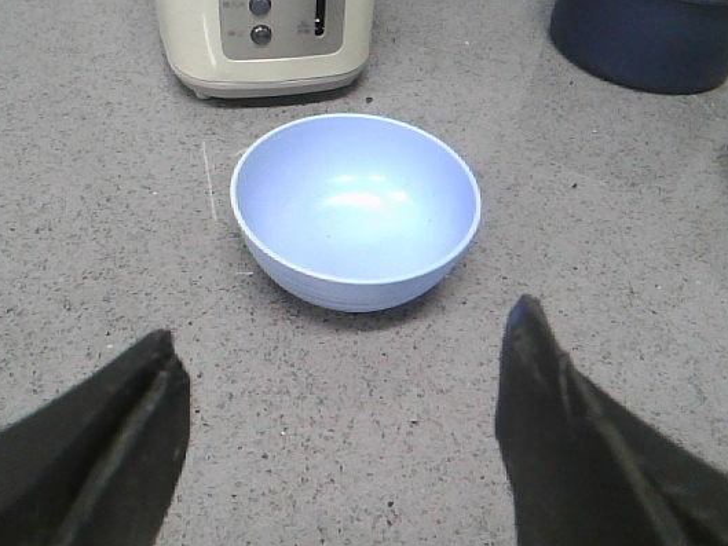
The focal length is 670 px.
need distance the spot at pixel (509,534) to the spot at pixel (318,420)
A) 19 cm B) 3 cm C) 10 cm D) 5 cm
C
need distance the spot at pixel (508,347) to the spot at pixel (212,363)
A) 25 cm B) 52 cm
A
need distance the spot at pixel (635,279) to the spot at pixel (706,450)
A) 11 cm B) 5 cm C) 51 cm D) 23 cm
A
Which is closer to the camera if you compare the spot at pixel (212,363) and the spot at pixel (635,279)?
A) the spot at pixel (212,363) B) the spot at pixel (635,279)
A
